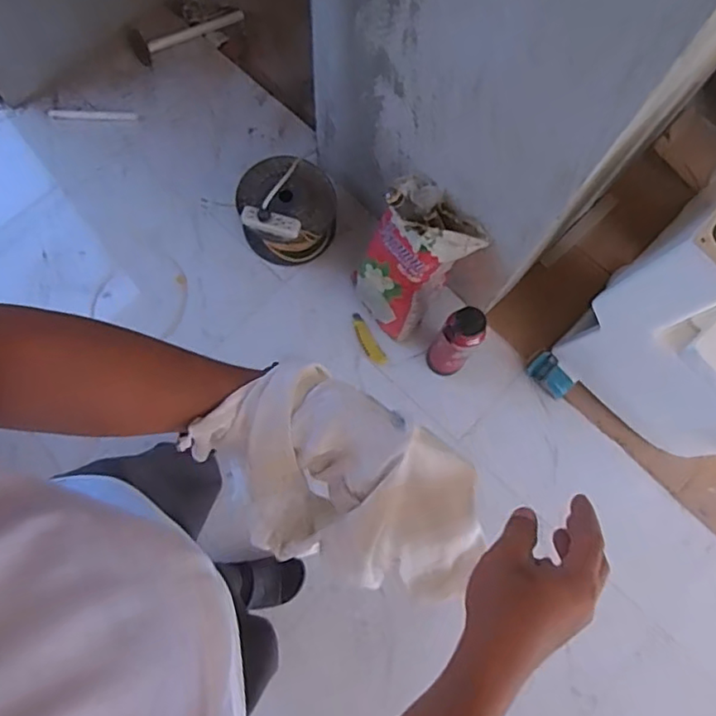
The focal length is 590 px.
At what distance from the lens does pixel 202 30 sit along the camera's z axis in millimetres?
1963

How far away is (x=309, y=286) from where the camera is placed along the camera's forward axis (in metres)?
1.621

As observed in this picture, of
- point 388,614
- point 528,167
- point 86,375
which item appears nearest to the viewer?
point 86,375

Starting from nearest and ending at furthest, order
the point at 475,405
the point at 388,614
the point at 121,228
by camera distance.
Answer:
the point at 388,614 < the point at 475,405 < the point at 121,228

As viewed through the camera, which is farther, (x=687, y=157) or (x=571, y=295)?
(x=687, y=157)

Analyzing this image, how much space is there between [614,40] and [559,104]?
0.450 feet

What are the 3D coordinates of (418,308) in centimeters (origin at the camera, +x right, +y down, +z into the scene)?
(15.2, -12.5, 150.0)

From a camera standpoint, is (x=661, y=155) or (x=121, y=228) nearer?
(x=121, y=228)

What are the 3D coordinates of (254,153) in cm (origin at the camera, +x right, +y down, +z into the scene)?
(-31.7, -62.5, 181.9)

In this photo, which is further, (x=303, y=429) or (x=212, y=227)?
(x=212, y=227)

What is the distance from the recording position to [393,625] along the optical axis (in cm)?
136.9

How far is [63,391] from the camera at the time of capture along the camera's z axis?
1.454ft

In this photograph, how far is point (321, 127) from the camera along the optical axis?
1487mm

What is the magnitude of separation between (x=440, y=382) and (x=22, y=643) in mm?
1348

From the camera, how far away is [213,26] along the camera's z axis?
78.04 inches

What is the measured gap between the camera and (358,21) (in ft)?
3.777

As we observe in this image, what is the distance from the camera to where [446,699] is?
392 mm

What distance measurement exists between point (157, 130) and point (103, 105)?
7.36 inches

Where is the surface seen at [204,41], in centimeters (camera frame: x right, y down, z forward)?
(-50.4, -103.2, 194.4)

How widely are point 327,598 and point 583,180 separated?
1.083 metres

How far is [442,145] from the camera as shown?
1.225m

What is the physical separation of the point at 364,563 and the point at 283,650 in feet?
3.442

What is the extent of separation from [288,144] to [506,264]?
0.842 meters
